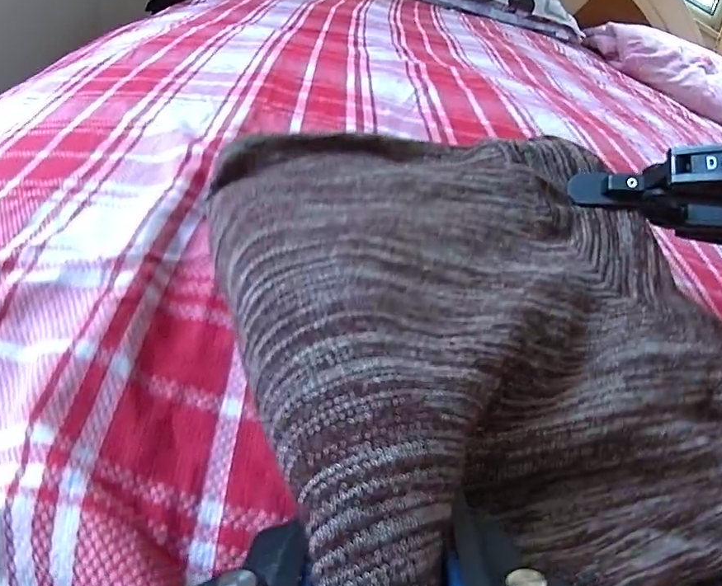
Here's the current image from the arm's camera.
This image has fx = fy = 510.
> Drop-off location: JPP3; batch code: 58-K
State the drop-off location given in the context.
The drop-off location is JPP3.
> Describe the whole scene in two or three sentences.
A brown, streaky knit garment lies on a red, pink and white plaid cloth that looks like a bed covering. Dark gripper jaws are at the bottom edge, and another black gripper-like device reaches in from the right. A pink piece of bedding is visible in the upper right background.
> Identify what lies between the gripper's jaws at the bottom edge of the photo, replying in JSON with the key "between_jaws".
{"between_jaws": "part of a brown knit garment"}
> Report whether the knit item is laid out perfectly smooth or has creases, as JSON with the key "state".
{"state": "creased"}
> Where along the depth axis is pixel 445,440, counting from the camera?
approx. 10.8 cm
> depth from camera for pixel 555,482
approx. 12.6 cm
